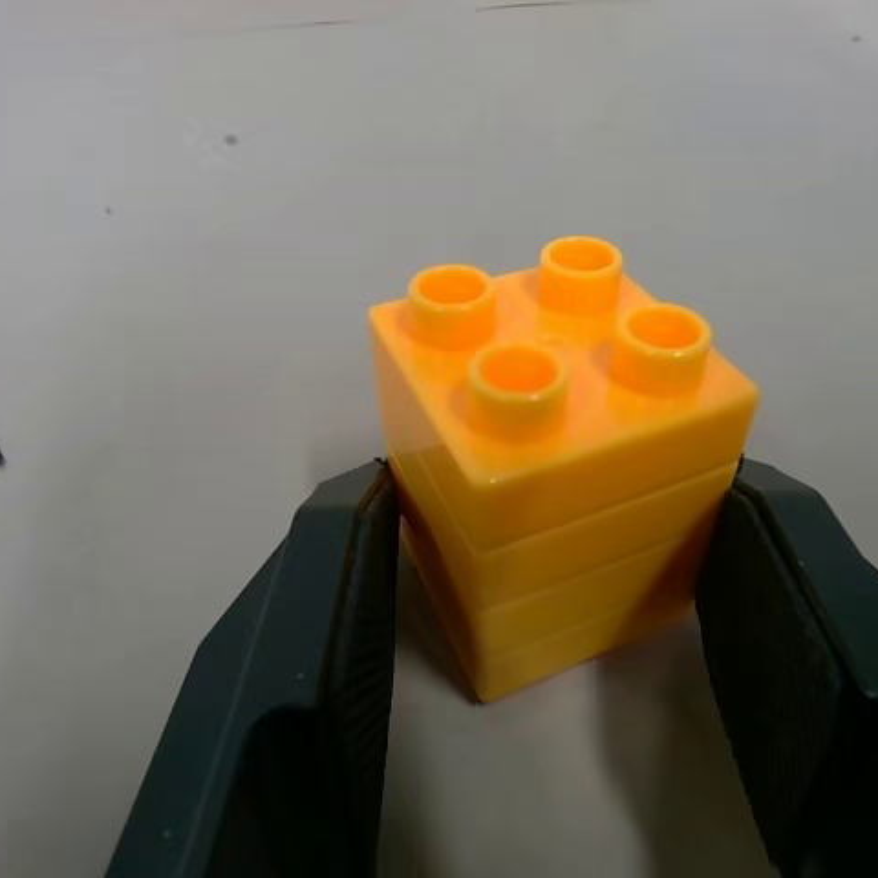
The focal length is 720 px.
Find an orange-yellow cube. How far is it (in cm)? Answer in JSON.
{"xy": [556, 467], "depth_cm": 6.8}
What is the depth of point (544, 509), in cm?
7.1
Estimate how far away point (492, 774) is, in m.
0.08
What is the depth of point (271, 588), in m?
0.07
